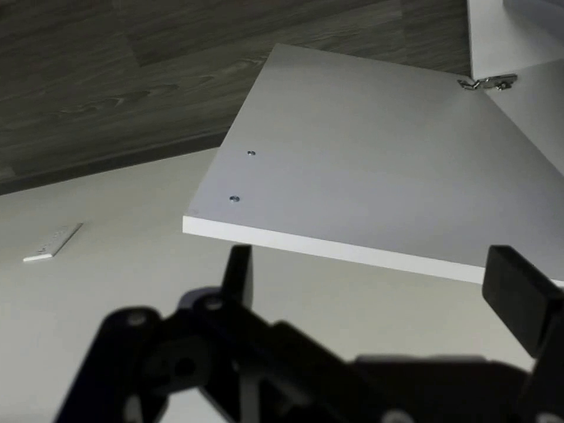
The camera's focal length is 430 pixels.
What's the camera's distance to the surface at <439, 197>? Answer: Close to 497 millimeters.
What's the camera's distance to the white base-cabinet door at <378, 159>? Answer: Close to 556 millimeters.
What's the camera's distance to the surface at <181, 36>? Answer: Close to 1096 millimeters.
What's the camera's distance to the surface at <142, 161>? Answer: Close to 1231 millimeters.
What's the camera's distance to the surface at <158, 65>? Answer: Close to 1140 millimeters.
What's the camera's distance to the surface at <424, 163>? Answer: Close to 571 millimeters.
